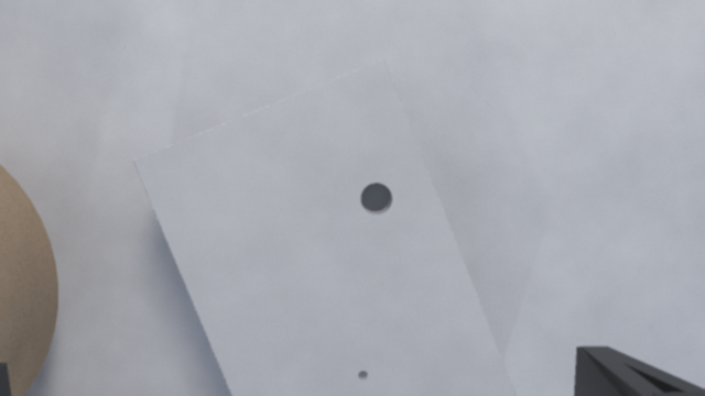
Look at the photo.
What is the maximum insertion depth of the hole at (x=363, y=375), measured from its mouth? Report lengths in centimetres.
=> 0.3
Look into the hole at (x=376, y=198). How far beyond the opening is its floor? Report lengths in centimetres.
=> 1.7
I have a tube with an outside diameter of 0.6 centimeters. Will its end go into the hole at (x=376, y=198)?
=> Yes.
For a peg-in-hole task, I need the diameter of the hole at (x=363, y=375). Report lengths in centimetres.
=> 0.4
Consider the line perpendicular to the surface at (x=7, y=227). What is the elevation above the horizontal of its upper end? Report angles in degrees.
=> 10
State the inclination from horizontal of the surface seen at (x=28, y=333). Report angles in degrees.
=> 80
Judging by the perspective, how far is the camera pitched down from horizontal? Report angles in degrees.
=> 87
